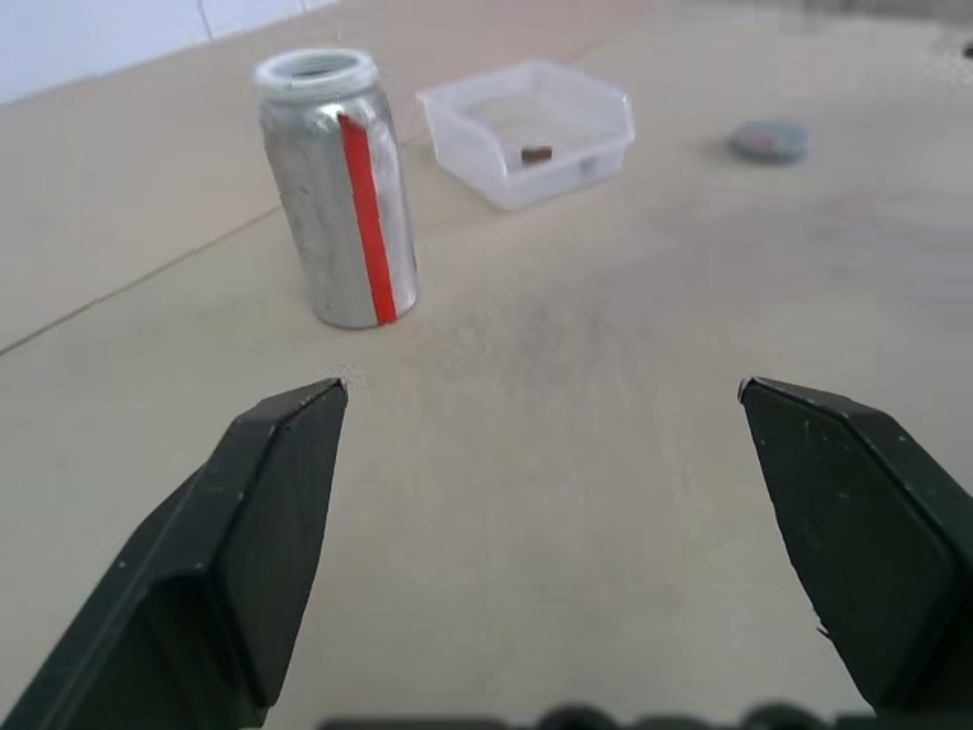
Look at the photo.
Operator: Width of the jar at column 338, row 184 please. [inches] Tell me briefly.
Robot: For the jar at column 338, row 184, the width is 2.2 in.
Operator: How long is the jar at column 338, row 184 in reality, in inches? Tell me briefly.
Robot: Judging from the image, the jar at column 338, row 184 is about 5.1 in long.
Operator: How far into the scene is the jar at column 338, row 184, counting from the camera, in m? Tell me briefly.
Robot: The jar at column 338, row 184 sits 0.250 m from the camera.
